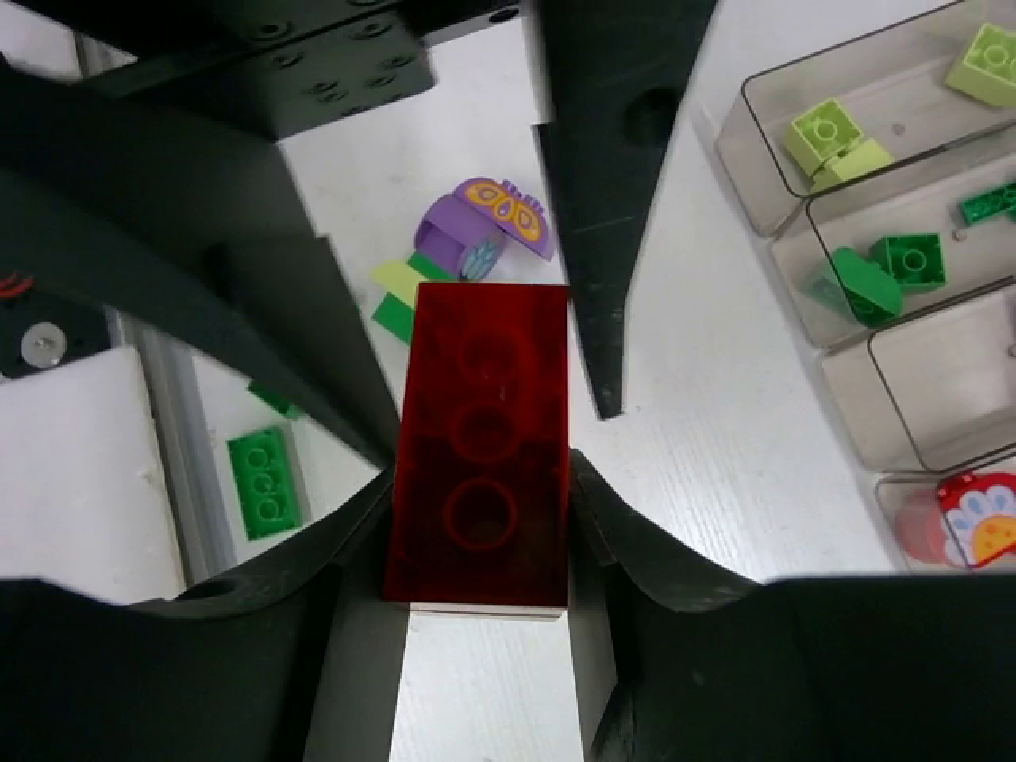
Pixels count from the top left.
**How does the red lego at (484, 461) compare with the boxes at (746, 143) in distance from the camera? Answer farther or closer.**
closer

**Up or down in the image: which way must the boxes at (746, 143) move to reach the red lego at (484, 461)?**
down

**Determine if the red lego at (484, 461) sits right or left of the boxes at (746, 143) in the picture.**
left

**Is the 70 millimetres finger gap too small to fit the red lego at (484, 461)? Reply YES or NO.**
NO

